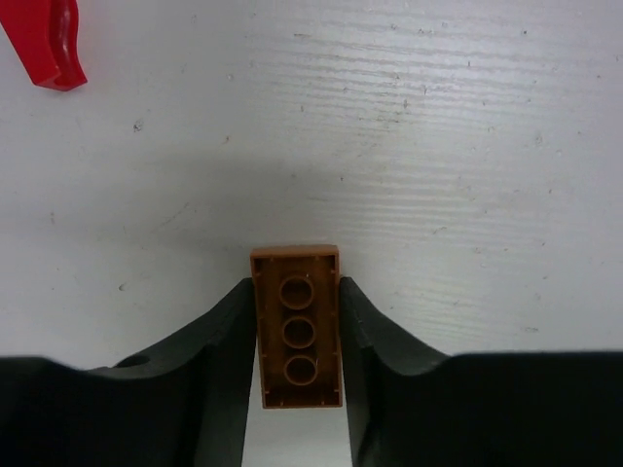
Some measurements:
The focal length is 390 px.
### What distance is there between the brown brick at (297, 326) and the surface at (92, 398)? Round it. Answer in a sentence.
Taking depth into account, the brown brick at (297, 326) and the surface at (92, 398) are 4in apart.

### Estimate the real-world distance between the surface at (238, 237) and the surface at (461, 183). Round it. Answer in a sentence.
The real-world distance between the surface at (238, 237) and the surface at (461, 183) is approximately 3in.

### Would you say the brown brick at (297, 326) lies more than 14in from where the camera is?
no

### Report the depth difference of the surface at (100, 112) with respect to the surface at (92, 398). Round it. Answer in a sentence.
The surface at (100, 112) is farther from the camera than the surface at (92, 398) by 4in.

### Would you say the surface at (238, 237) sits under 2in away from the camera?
no

